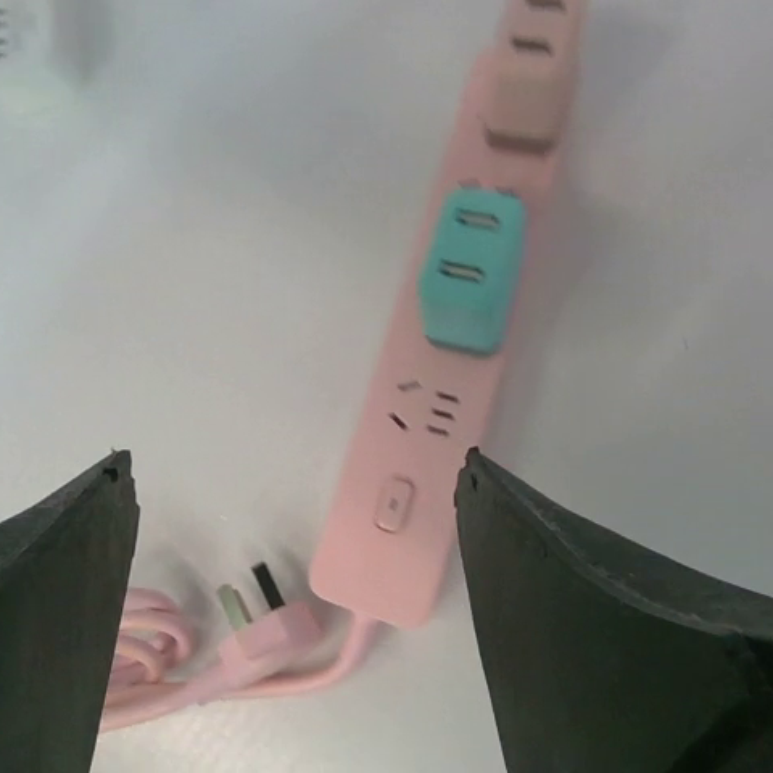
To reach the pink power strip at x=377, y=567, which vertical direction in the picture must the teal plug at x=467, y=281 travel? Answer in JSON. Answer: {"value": "down"}
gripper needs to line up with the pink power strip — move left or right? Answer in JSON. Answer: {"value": "right"}
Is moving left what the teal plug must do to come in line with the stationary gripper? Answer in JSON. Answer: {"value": true}
